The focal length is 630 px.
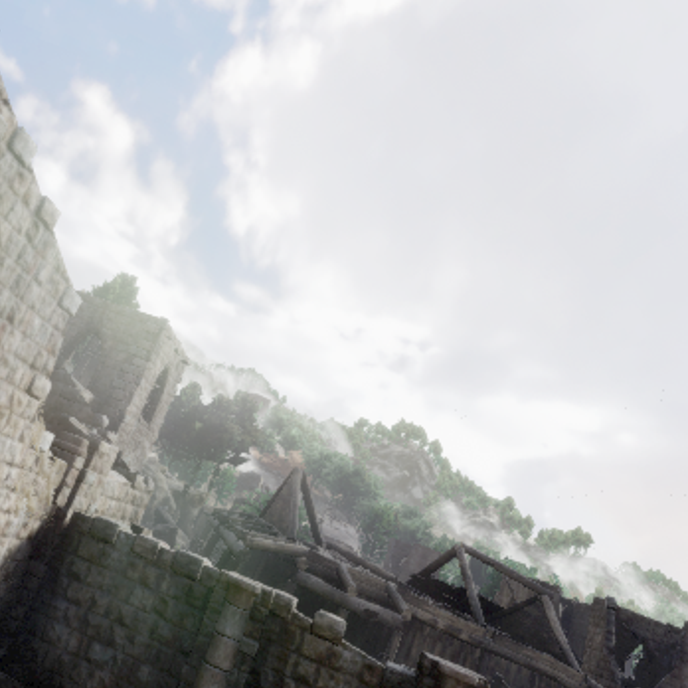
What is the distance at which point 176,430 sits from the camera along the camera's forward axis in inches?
2777

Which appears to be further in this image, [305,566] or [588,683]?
[588,683]

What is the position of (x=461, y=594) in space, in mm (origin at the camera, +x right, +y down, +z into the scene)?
(5974, 13507, 37076)

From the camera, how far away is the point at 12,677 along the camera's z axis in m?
12.9

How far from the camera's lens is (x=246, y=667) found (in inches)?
543

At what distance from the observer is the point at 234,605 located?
14.0 meters

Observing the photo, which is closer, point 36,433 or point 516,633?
point 36,433

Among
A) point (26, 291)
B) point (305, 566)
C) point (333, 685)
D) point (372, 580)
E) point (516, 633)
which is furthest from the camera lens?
point (516, 633)

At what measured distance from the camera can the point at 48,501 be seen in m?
14.3

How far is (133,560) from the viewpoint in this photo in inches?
580

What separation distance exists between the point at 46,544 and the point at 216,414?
2280 inches

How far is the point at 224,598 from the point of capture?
46.8 ft

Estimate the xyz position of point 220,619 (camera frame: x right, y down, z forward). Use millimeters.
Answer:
(-2806, 5932, 13911)

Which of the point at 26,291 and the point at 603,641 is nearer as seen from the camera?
the point at 26,291

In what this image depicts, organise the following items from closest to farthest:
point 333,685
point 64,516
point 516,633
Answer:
1. point 333,685
2. point 64,516
3. point 516,633

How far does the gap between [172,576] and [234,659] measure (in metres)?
2.26

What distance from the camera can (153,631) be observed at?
14.2 meters

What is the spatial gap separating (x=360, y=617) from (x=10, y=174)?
2349 centimetres

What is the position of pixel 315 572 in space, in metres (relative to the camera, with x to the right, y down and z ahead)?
(-1.49, 9.48, 27.41)

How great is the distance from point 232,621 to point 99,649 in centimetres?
323

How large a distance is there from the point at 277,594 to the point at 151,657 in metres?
3.13

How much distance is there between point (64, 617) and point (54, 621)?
24cm

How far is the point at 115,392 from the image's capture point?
1072 inches
